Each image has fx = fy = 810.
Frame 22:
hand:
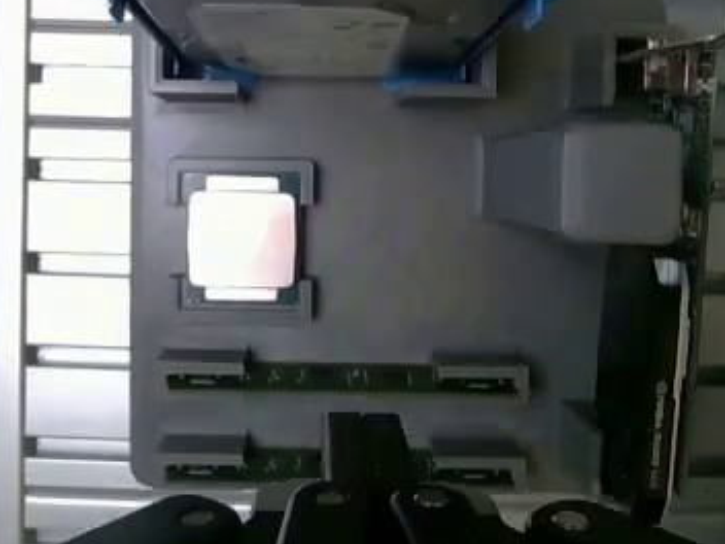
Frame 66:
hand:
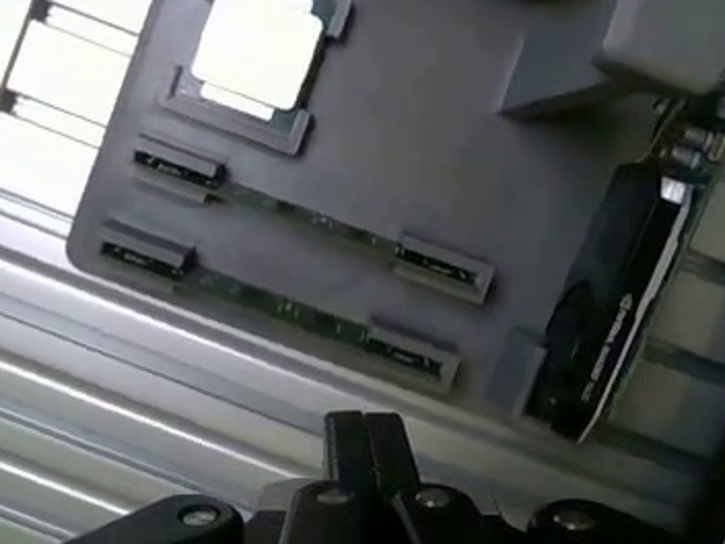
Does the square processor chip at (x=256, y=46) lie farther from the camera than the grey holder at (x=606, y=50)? yes
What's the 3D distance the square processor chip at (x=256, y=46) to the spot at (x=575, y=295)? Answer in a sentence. In the real scene, the square processor chip at (x=256, y=46) and the spot at (x=575, y=295) are separated by 14.8 cm, point to point.
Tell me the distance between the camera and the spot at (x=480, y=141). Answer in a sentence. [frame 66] The estimated depth of the spot at (x=480, y=141) from the camera is 32.1 cm.
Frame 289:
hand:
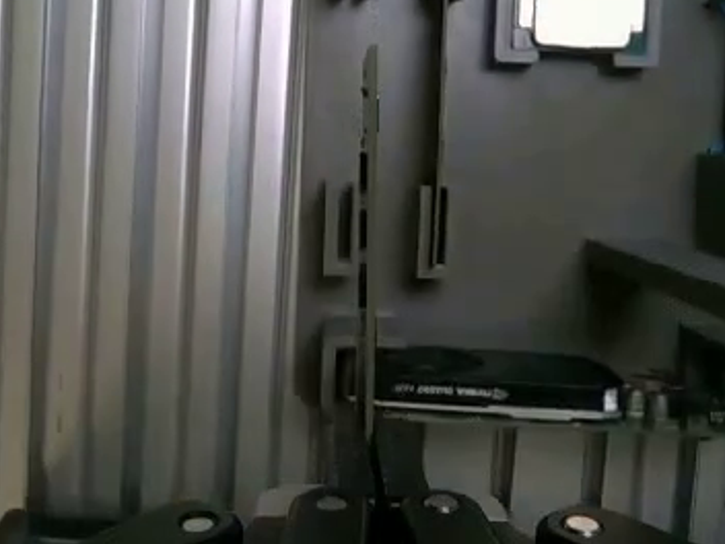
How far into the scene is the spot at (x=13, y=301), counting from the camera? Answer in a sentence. The estimated depth of the spot at (x=13, y=301) from the camera is 32.7 cm.
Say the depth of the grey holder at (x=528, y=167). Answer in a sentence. Looking through the camera, the grey holder at (x=528, y=167) is about 33.4 cm away.
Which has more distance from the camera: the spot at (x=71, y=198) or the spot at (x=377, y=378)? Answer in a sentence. For the spot at (x=377, y=378) versus the spot at (x=71, y=198), the deeper object is the spot at (x=71, y=198).
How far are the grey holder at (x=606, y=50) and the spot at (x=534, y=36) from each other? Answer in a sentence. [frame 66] The distance from the grey holder at (x=606, y=50) to the spot at (x=534, y=36) is 12.9 cm.
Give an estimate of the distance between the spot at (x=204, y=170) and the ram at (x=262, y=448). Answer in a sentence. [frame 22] The ram at (x=262, y=448) lies at a distance from the spot at (x=204, y=170) of about 11.8 cm.
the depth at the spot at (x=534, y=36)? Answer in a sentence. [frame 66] The distance from the camera to the spot at (x=534, y=36) is 31.0 cm.
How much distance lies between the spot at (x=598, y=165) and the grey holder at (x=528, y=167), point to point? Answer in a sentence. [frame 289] In the real scene, the spot at (x=598, y=165) and the grey holder at (x=528, y=167) are separated by 2.9 cm, point to point.
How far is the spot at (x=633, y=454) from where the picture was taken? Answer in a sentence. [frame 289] The distance between the camera and the spot at (x=633, y=454) comes out to 36.0 cm.
